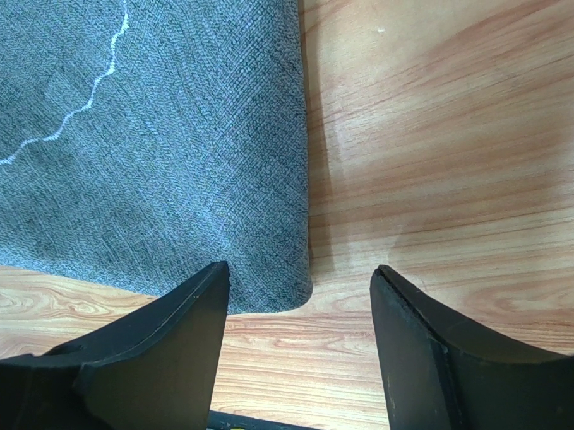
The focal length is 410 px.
hand lined up w/ the cloth at column 151, row 188 to within 3 cm?
nope
